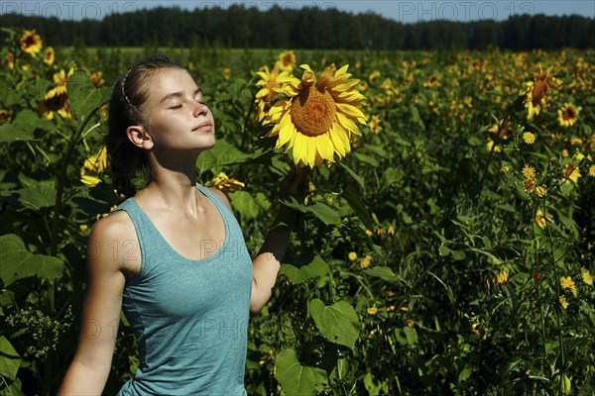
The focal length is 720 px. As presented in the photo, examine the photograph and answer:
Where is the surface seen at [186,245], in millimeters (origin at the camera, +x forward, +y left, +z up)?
(1590, 244, -104)

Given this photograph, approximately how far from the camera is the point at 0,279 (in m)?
2.46

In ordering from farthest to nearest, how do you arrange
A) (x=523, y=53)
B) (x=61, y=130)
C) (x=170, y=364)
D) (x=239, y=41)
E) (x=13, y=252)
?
(x=239, y=41) > (x=523, y=53) > (x=61, y=130) > (x=13, y=252) > (x=170, y=364)

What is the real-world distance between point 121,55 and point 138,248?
51.6 ft

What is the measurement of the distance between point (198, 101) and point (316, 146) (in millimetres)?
358

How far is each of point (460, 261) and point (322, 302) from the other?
89 cm

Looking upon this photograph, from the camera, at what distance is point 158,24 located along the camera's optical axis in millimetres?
33281

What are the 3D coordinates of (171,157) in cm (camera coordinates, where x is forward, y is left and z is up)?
(159, 28, 9)

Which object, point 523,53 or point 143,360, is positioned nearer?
point 143,360

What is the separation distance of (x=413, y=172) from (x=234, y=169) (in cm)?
211

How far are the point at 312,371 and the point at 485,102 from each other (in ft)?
14.3

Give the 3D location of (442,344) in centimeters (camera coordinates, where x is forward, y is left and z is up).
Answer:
(289, -58, -59)

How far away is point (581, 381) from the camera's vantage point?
248cm

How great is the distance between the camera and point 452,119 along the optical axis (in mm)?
7141

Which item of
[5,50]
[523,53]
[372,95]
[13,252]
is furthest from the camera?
[523,53]

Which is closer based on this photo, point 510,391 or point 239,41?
point 510,391

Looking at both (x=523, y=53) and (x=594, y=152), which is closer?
(x=594, y=152)

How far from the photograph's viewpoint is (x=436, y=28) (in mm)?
37312

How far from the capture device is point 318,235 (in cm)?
202

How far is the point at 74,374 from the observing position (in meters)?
1.48

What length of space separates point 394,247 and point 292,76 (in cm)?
217

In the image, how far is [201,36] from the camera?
4144cm

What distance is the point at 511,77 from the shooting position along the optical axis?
1084cm
